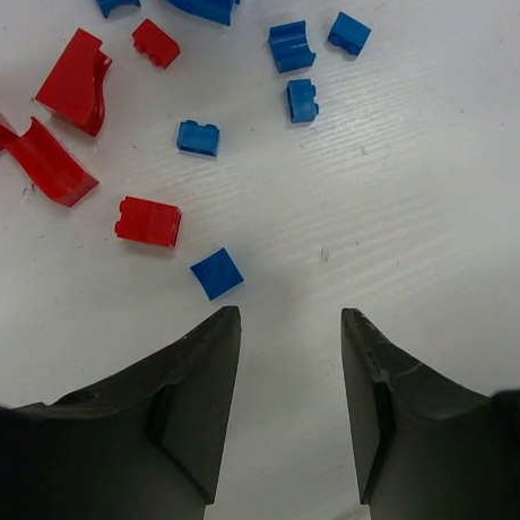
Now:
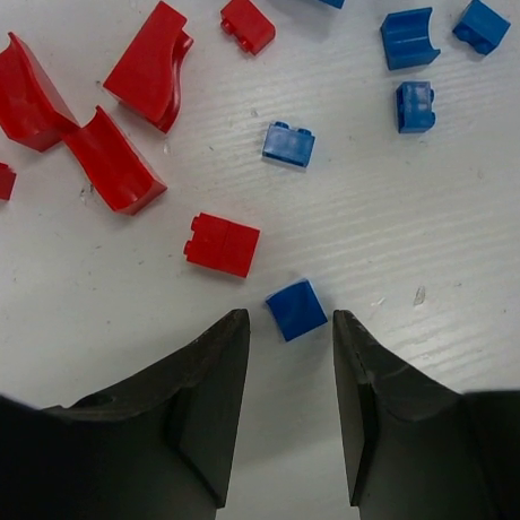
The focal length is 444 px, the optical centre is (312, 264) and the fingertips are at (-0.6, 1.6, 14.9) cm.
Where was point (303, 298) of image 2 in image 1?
[221, 263]
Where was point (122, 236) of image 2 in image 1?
[62, 226]
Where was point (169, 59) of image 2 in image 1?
[90, 74]
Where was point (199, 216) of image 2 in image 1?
[125, 199]
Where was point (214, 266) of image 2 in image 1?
[141, 239]
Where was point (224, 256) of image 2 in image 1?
[149, 231]
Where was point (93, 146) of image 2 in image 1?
[31, 150]
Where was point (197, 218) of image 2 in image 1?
[123, 202]
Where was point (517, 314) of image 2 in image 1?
[411, 265]
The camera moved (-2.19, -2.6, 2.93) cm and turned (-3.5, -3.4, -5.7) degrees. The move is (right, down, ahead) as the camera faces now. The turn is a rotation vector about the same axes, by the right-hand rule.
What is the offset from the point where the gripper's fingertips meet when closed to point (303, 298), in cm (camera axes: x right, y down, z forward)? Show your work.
Match in image 1: (221, 263)
Lens distortion: small
With the camera's turn undone = (221, 263) rotated by (3.5, 3.4, 5.7) degrees = (250, 228)
Disparity in y = 228 - 298 = -70 px
Pixels from centre = 228 - 264 = -36 px
Depth = (focal length * move down - pixels from centre * move ahead) / disparity = (444 * (-2.6) - (-36) * 2.93) / (-70) = (-1154.4 - (-105.48)) / (-70) = -1048.92 / (-70) = 15.0 cm
Right of the camera = (x - centre x) * depth / focal length = (303 - 312) * 15.0 / 444 = -0.3 cm
Down from the camera = (y - centre y) * depth / focal length = (298 - 264) * 15.0 / 444 = 1.1 cm
From the fingertips = (right, down, depth) - fingertips = (-0.3, 1.1, 15.0) - (-0.6, 1.6, 14.9) = (0.3, -0.5, 0.1) cm
Would the fingertips close on that exact spot? yes
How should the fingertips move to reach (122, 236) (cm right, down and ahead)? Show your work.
Match in image 1: (62, 226)
Lens distortion: small
With the camera's turn undone = (62, 226) rotated by (3.5, 3.4, 5.7) degrees = (100, 177)
Disparity in y = 177 - 236 = -59 px
Pixels from centre = 177 - 264 = -87 px
Depth = (focal length * move down - pixels from centre * move ahead) / disparity = (444 * (-2.6) - (-87) * 2.93) / (-59) = (-1154.4 - (-254.91)) / (-59) = -899.49 / (-59) = 15.2 cm
Right of the camera = (x - centre x) * depth / focal length = (122 - 312) * 15.2 / 444 = -6.5 cm
Down from the camera = (y - centre y) * depth / focal length = (236 - 264) * 15.2 / 444 = -1.0 cm
From the fingertips = (right, down, depth) - fingertips = (-6.5, -1.0, 15.2) - (-0.6, 1.6, 14.9) = (-5.9, -2.6, 0.3) cm
Would the fingertips close on that exact spot? no
